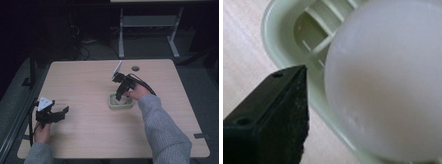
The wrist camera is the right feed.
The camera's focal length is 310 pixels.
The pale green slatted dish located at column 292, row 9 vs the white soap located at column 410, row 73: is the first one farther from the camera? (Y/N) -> Y
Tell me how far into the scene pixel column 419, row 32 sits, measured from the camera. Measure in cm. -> 10.6
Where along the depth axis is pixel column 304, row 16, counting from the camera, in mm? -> 152
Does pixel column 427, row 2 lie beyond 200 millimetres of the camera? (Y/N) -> N
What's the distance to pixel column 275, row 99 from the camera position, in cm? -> 8.0
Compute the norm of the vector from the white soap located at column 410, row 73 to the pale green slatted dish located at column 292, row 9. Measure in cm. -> 6.0
